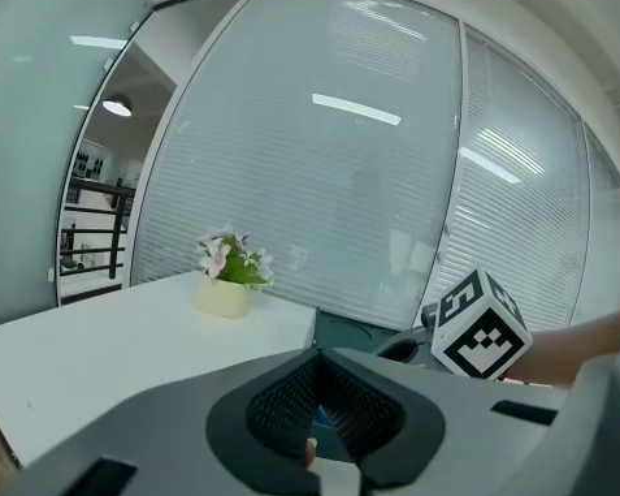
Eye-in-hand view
Pixel (364, 163) is at a depth of 602mm.
Looking at pixel (235, 275) and pixel (337, 339), the one further back is pixel (235, 275).
Relative to the camera, pixel (222, 96) sits at a depth of 632mm.
Comparing pixel (495, 216) with pixel (382, 337), the nearer to the camera is pixel (382, 337).
distance from pixel (495, 216) to pixel (364, 163) is roughly 550mm
The distance between the camera and pixel (436, 120) comes out to 569mm.
